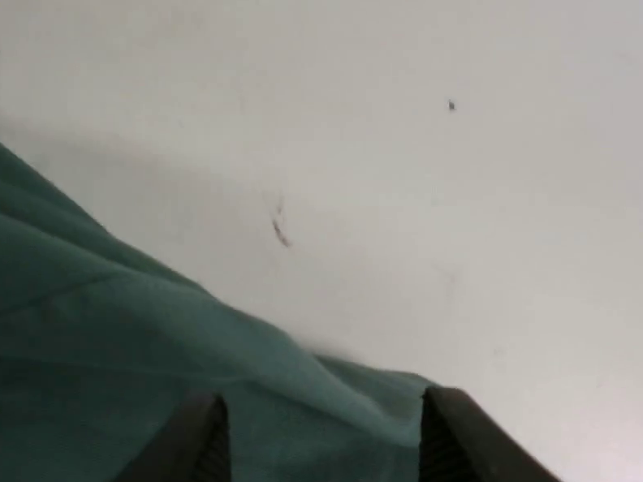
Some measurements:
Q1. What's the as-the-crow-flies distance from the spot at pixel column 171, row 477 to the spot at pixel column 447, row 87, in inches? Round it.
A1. 8 in

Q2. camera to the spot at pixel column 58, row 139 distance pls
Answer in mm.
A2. 229 mm

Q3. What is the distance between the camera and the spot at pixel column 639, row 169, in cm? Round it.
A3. 26 cm

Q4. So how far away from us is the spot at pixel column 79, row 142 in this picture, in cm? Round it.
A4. 23 cm

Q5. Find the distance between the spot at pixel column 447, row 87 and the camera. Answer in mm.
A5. 253 mm

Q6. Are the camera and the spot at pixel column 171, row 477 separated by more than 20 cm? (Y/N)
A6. N

